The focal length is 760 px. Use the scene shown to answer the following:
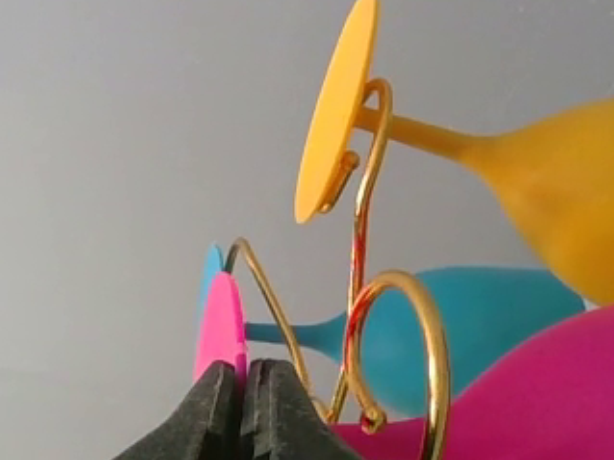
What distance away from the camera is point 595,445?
147 millimetres

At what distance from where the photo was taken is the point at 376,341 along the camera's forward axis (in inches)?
13.92

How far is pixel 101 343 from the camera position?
669 mm

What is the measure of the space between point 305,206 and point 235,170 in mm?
289

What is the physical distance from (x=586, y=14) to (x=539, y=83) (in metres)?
0.050

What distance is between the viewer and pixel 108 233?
56.5 cm

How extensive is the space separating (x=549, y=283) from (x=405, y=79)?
0.592 feet

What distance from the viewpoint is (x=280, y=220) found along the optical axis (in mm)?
562

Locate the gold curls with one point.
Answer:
[410,347]

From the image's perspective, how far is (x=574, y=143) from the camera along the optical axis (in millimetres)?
242

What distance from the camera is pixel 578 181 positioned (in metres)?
0.237

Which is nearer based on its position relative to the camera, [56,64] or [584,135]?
[584,135]

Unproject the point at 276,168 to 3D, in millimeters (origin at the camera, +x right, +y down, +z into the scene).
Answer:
(-21, -41, 525)

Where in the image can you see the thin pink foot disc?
[222, 322]

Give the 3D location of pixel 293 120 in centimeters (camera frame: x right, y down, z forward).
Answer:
(-0.9, -7.0, 49.4)

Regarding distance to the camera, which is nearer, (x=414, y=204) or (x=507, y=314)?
(x=507, y=314)

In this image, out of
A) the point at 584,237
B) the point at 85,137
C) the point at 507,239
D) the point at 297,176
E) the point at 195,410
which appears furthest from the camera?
the point at 507,239

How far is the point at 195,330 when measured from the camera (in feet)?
2.165

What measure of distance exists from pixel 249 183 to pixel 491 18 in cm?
19.3
